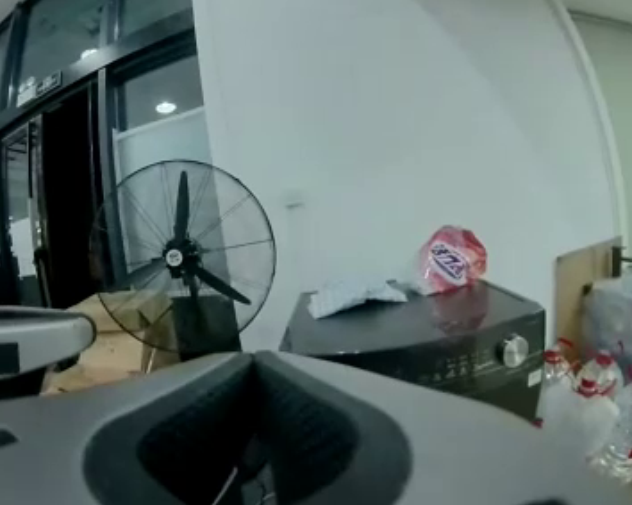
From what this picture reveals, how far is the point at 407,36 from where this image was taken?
46.28 inches

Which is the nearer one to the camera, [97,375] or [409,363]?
[409,363]

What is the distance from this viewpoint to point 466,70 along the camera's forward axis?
120.1 cm

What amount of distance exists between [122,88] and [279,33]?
1.45 m

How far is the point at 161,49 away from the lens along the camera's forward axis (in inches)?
56.42

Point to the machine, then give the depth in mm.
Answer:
[438, 341], 534 mm

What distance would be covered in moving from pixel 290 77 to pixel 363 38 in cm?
45.1

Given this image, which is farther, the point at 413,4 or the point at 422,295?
the point at 413,4

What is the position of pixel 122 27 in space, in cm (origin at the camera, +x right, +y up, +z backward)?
(-164.1, 202.6, -150.1)

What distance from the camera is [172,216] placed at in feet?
3.23

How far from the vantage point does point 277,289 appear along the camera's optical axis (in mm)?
1335

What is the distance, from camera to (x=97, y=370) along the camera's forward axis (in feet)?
3.65

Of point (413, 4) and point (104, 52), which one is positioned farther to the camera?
point (104, 52)

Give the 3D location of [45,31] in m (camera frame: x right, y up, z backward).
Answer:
(-2.943, 2.511, -1.441)

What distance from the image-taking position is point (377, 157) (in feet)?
4.12

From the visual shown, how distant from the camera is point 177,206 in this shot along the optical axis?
3.135ft

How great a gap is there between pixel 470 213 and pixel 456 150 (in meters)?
0.31

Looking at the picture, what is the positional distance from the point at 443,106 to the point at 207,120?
1213 mm
